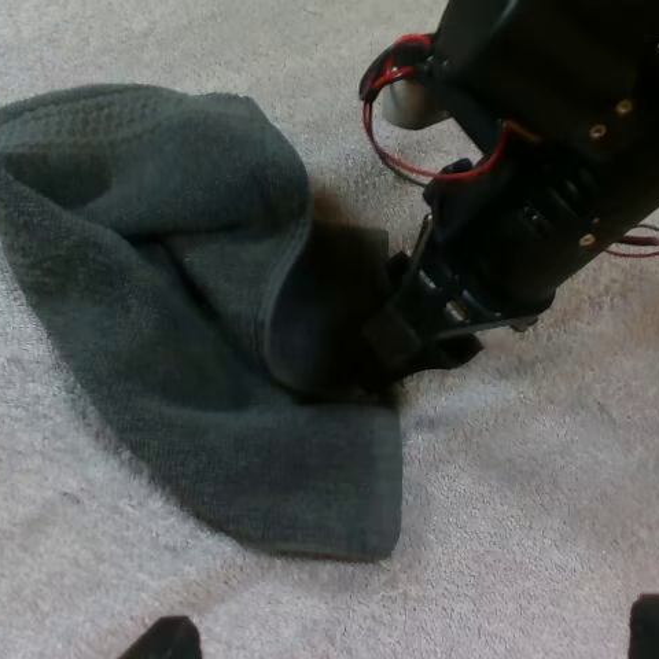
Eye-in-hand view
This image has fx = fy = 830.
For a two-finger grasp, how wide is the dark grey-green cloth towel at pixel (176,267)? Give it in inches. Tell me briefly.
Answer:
roughly 5.6 inches
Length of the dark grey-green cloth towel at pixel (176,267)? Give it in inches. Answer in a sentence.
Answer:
It's 9.6 inches long.
